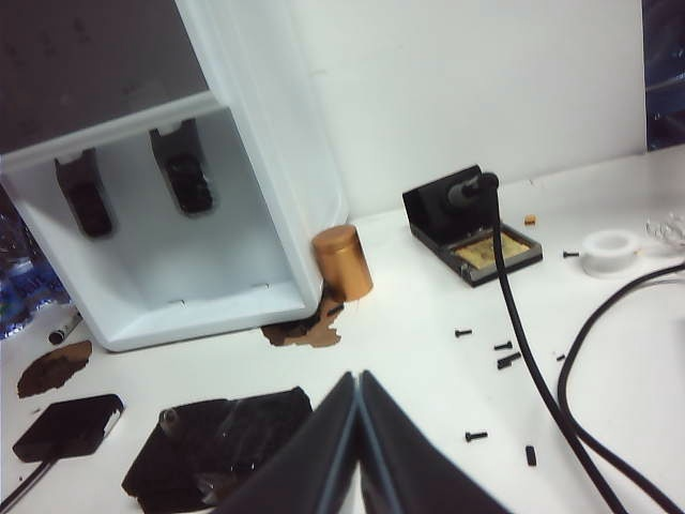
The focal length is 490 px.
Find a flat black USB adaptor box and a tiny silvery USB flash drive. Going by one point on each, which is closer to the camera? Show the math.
Flat black USB adaptor box: at (65, 425), depth ≈ 39.4 cm
Tiny silvery USB flash drive: at (167, 417), depth ≈ 34.5 cm
Comparison: 34.5 < 39.4
Closer to the camera: tiny silvery USB flash drive
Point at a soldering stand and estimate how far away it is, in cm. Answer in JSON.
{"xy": [471, 226], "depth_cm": 49.4}
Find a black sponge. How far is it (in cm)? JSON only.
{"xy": [219, 439], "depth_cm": 31.2}
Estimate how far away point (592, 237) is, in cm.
42.4
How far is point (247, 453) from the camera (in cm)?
29.5
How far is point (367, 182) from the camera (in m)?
0.643
